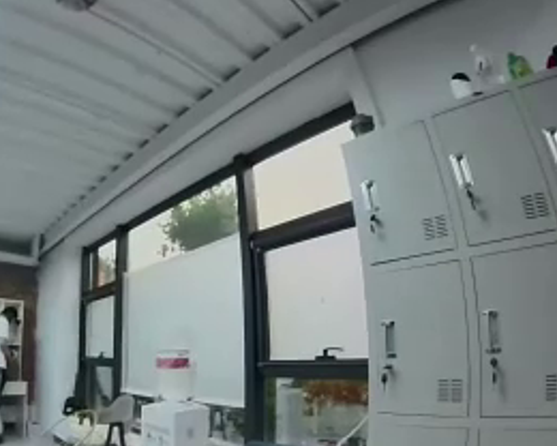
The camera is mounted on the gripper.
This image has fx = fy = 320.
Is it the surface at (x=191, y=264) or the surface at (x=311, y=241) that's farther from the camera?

surface at (x=191, y=264)

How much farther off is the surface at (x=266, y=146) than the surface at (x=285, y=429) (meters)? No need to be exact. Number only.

0.6

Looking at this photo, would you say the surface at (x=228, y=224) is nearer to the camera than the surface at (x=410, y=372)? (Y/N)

N

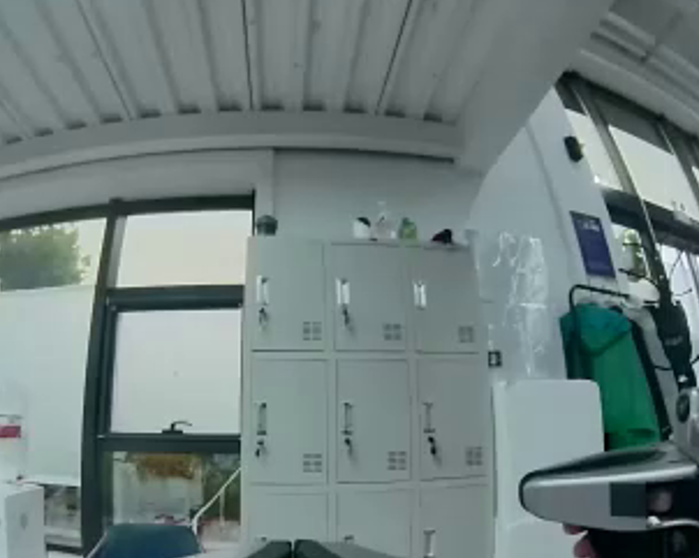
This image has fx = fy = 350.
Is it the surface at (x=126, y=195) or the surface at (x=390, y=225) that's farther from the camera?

surface at (x=126, y=195)

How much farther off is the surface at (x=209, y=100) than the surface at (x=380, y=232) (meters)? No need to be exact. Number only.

0.5

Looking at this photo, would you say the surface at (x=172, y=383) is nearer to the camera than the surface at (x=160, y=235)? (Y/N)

Y

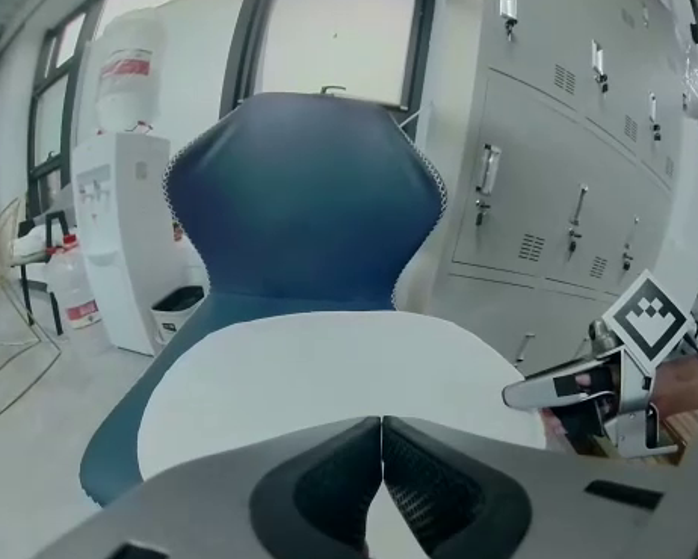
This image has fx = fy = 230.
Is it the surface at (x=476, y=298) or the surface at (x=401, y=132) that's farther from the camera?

surface at (x=476, y=298)

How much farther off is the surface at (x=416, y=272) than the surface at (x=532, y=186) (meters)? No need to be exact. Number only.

0.2

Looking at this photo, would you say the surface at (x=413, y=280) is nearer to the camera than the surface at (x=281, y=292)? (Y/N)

N

